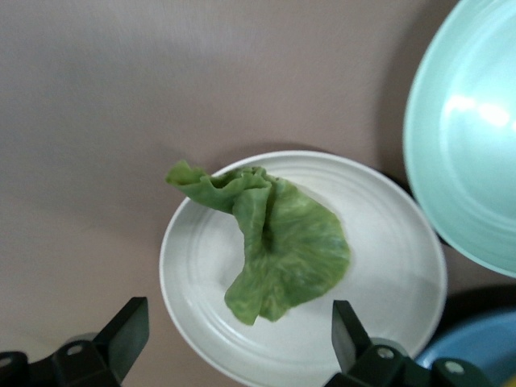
Prompt: Laying a cloth over one half of the frame, right or left, which half leaves the part of the beige plate at (388, 266) covered?
Response: right

Prompt: Should a centred tool travel away from or towards the right side of the frame to grab the beige plate at (388, 266)?
Response: towards

